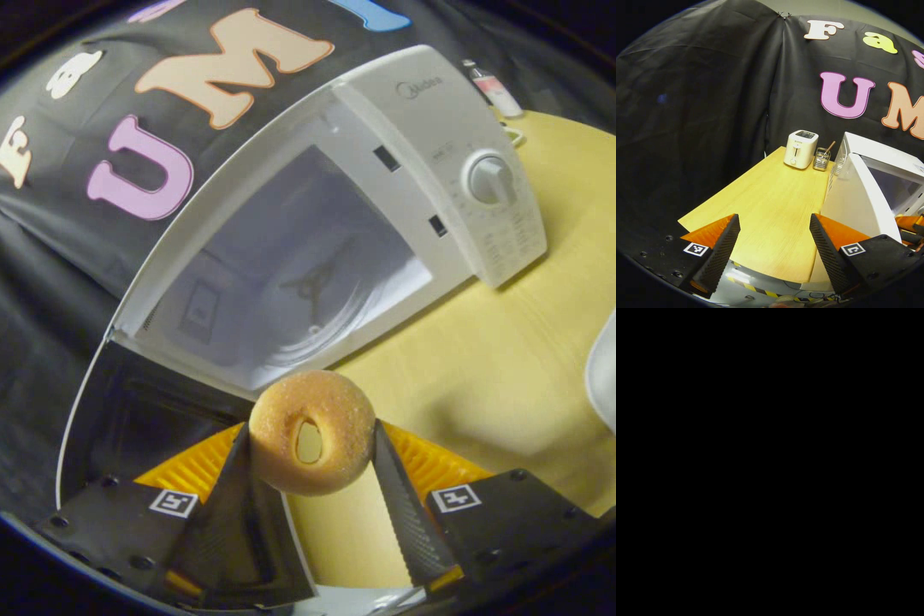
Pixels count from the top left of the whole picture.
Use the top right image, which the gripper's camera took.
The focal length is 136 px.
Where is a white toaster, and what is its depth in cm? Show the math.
Location: (801, 149)
Edge pixels: (786, 145), (814, 152)
Span in the image = √((814 - 786)² + (152 - 145)²) = 29 px
Actual span ≈ 13.5 cm
Distance from the camera = focal length · actual span / span in the image = 136 · 13.5 / 29 = 63.3 cm
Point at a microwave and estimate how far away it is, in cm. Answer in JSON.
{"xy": [886, 160], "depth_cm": 27.2}
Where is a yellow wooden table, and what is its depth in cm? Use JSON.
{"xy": [767, 201], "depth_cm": 41.5}
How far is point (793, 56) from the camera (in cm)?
66.6
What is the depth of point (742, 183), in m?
0.477
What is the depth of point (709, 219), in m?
0.300
